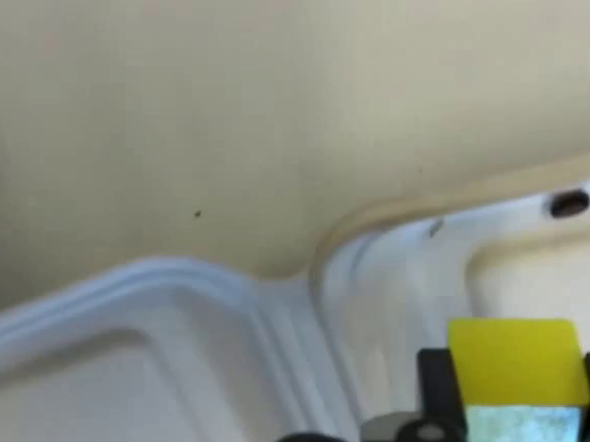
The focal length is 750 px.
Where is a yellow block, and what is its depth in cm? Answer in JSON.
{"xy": [517, 355], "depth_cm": 16.5}
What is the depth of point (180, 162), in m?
0.228
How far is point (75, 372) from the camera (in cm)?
21.9
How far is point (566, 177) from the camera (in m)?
0.197
